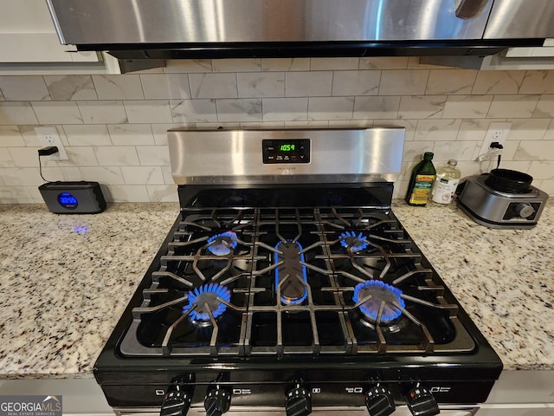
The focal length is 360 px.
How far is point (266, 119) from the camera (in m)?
1.12
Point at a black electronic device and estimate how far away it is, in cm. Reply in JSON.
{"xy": [73, 197], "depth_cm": 116.5}
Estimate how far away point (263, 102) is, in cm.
109.2
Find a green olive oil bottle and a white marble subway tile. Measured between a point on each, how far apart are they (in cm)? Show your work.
Green olive oil bottle: at (421, 181), depth ≈ 115.7 cm
White marble subway tile: at (498, 82), depth ≈ 107.2 cm
Offset in the image plane ≈ 35.0 cm
Depth offset = 115.7 − 107.2 = 8.5 cm
Straight-line distance = √(offset in the image plane² + depth offset²) = √(35.0² + 8.5²) = 36.0 cm
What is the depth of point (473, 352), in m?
0.71
